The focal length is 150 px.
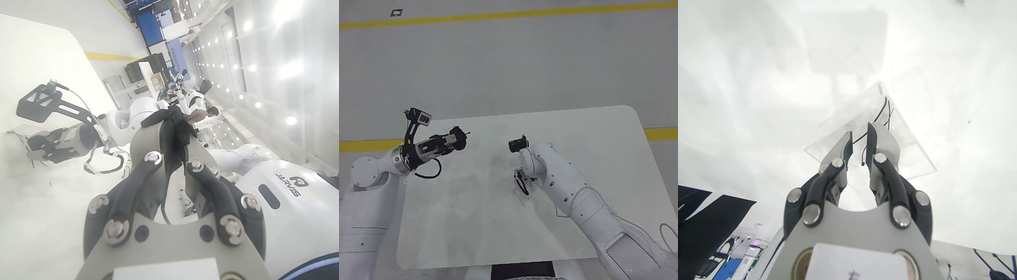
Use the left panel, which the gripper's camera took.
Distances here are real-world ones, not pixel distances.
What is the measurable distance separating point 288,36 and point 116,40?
14.661 ft

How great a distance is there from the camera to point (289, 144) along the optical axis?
491.3cm

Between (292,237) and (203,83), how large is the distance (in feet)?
8.204

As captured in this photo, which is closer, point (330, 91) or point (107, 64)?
point (107, 64)

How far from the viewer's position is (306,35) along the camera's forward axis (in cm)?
329.6

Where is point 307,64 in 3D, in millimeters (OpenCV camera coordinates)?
(3594, -1979, 3526)

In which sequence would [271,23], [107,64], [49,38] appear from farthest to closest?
1. [271,23]
2. [107,64]
3. [49,38]

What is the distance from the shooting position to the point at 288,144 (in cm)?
493.5

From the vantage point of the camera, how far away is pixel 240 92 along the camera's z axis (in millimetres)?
6143

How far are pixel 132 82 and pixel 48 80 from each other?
2.845 m

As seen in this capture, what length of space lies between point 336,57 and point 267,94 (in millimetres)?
2038

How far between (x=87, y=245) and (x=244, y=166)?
0.625 metres

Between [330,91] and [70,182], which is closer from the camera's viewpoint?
[70,182]

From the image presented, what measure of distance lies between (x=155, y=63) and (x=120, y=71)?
0.704 metres

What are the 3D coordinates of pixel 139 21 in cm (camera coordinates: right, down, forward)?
(-109.1, -435.6, 520.1)

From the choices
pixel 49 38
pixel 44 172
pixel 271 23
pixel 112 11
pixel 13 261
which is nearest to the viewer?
pixel 13 261

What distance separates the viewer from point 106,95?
0.754 meters

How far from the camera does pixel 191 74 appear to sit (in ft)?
21.361

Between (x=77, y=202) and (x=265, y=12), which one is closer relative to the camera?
(x=77, y=202)

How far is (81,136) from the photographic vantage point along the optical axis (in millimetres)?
306

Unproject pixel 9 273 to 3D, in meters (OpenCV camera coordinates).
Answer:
(-0.256, 0.210, 0.283)

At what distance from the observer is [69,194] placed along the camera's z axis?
422 millimetres

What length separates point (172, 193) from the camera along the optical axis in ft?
11.989
